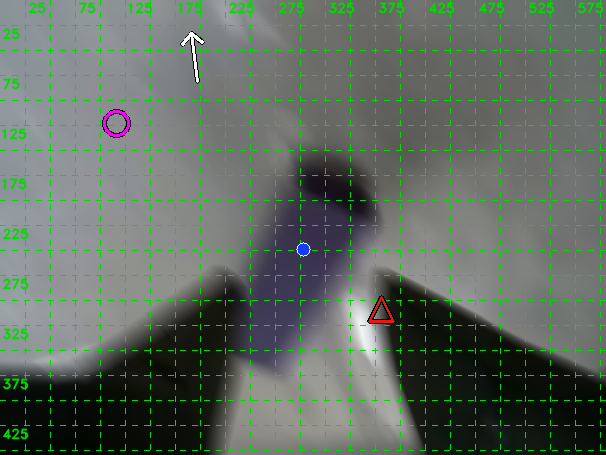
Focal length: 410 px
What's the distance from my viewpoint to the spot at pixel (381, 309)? ~112 mm
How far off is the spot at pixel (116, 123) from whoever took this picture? ~117 mm
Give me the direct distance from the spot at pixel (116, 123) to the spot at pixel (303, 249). ~67 mm
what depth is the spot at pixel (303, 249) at ~120 mm
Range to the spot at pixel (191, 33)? ~103 mm
